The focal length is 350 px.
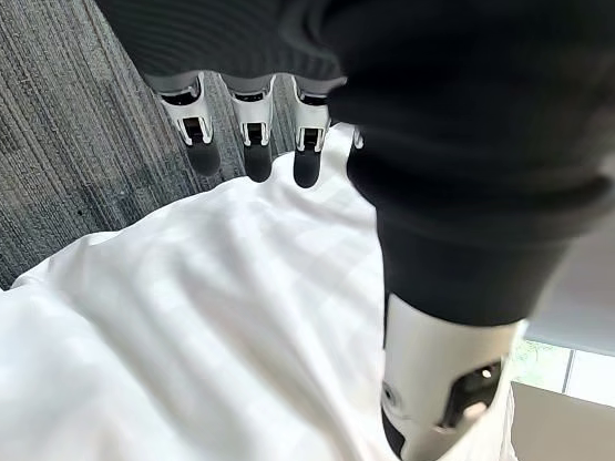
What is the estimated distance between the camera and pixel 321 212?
12.38 inches

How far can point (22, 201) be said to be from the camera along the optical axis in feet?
1.523

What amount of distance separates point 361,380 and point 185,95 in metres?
0.151

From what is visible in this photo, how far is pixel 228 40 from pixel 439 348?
0.072m

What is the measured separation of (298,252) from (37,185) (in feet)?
1.409

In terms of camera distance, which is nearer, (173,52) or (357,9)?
(357,9)

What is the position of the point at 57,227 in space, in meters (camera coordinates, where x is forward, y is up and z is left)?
(0.501, 0.004, 0.364)

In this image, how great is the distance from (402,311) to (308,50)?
5.3 centimetres

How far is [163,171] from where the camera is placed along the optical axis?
611mm

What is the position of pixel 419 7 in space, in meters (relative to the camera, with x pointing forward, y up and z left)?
(0.042, 0.026, -0.013)

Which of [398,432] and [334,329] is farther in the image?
[334,329]

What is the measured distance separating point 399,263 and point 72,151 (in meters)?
0.567

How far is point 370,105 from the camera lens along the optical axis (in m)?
0.052

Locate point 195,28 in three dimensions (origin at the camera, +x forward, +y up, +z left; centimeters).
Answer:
(6.8, 3.9, 2.2)

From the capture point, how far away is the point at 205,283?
22.0 centimetres

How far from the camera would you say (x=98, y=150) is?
1.700ft

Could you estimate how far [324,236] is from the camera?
275 mm

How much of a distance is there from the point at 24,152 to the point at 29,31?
0.502ft

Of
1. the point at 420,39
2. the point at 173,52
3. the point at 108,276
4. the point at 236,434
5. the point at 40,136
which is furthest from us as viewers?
the point at 40,136

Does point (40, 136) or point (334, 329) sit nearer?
point (334, 329)

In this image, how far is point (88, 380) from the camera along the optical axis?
0.161 m

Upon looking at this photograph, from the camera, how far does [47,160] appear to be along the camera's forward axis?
47.2 centimetres

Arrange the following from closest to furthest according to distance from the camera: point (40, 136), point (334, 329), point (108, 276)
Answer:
1. point (334, 329)
2. point (108, 276)
3. point (40, 136)
